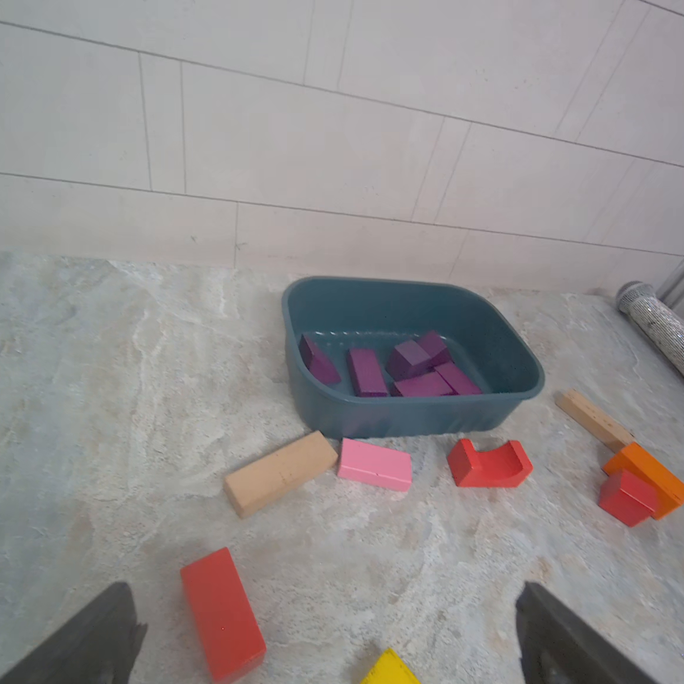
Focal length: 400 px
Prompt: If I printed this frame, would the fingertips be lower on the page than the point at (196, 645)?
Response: no

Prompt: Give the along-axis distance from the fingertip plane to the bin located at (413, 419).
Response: 8.3 in

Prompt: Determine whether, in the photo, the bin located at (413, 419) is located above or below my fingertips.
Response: above

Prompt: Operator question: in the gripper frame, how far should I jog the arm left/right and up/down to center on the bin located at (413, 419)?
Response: right by 2.6 in, then down by 4.0 in

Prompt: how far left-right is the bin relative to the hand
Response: right by 2.6 in

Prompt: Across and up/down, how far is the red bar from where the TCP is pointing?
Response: left by 2.5 in, then down by 5.3 in

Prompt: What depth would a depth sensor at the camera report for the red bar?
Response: 8.8 in

